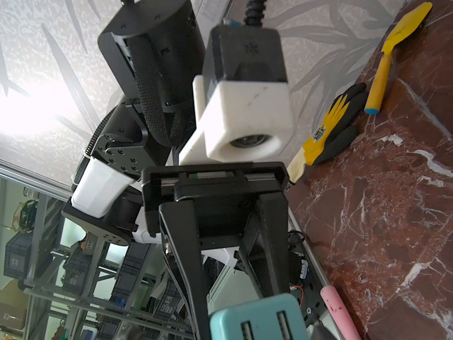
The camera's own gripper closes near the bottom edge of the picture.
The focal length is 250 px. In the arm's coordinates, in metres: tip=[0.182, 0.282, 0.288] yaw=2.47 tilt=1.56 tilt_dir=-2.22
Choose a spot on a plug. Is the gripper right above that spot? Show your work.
Plug: at (256, 334)
Where the gripper would land: right of the image
Gap right in the image ≈ -0.005 m
Gap up in the image ≈ 0.010 m
Image right, in the arm's axes = (cos(yaw), sin(yaw)) = (cos(2.47), sin(2.47)) = (-0.783, 0.622)
Image up, in the arm's axes = (-sin(yaw), cos(yaw)) = (-0.622, -0.783)
Move = gap right × image right + gap up × image up = -0.005 × (-0.783, 0.622) + 0.010 × (-0.622, -0.783) = (-0.002, -0.011) m
New position = tip + move = (0.182, 0.282) + (-0.002, -0.011) = (0.180, 0.271) m
Distance to move = √((-0.002)² + (-0.011)²) = 0.011 m
Lined up (within 0.02 m)? 0.011 < 0.02, so yes
